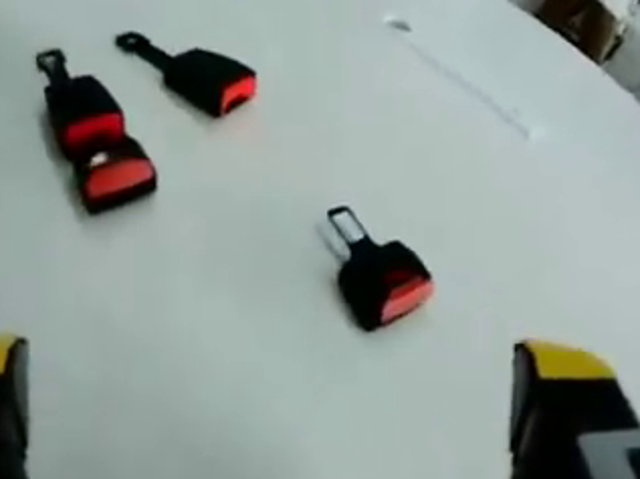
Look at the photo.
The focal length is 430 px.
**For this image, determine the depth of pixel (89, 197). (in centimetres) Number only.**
22.9

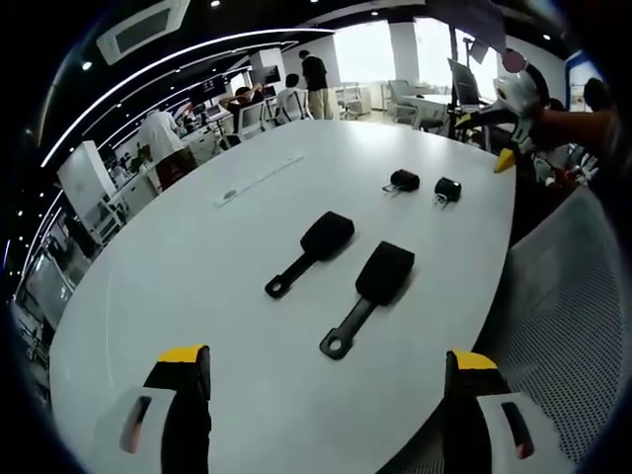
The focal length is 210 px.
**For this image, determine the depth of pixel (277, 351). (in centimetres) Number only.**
21.8

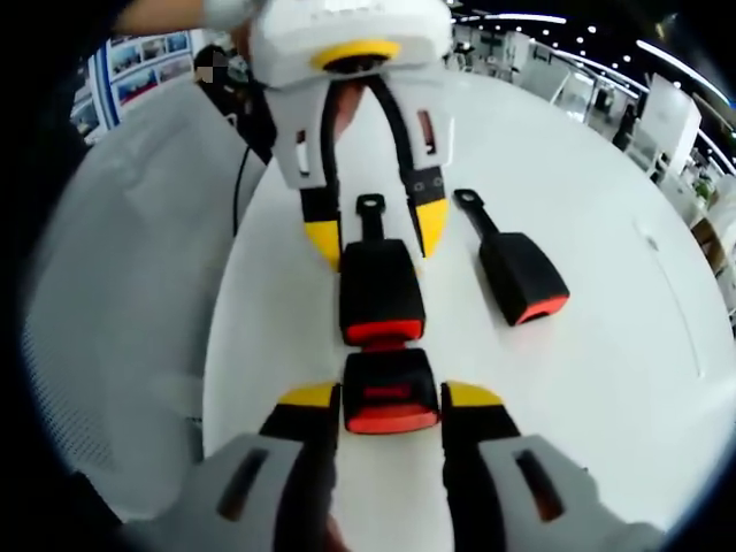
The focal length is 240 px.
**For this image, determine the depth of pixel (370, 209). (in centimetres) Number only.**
21.9

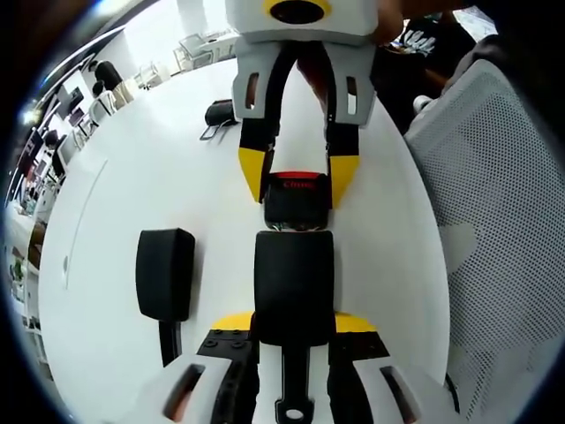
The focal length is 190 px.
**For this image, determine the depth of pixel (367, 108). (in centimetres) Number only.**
10.5

